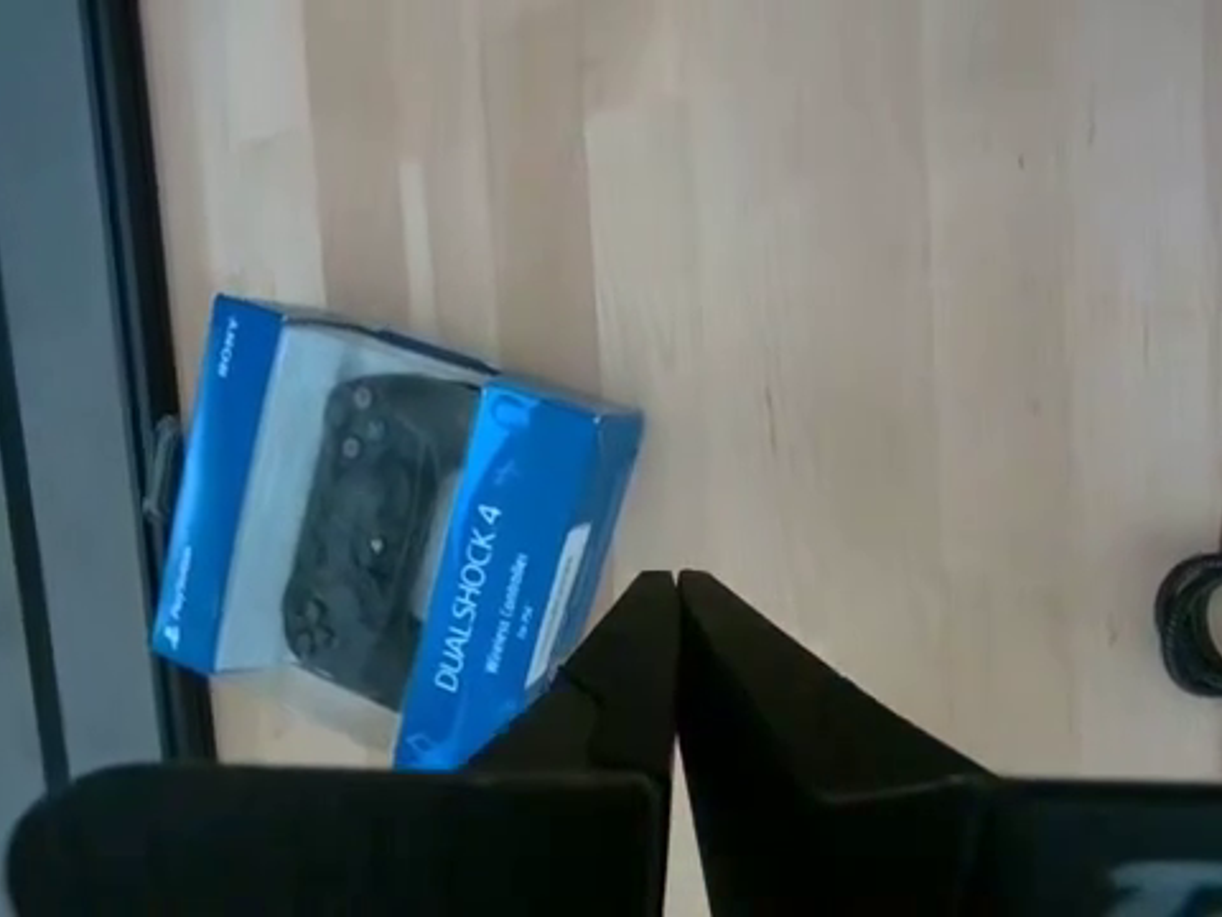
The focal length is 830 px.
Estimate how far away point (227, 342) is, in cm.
36.0
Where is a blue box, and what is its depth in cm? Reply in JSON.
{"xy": [507, 571], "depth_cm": 32.6}
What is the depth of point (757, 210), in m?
0.351
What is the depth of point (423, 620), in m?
0.355
